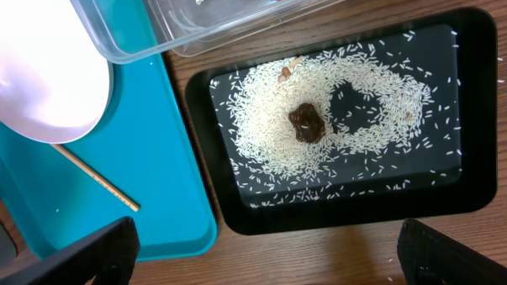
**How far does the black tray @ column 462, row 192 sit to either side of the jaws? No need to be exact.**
Right by 206 millimetres

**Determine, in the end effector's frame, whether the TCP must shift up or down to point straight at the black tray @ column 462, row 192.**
Down

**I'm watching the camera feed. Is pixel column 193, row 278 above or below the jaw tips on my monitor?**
Below

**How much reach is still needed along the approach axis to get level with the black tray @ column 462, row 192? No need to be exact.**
Roughly 163 millimetres

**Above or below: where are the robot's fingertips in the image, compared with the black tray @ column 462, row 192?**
Below

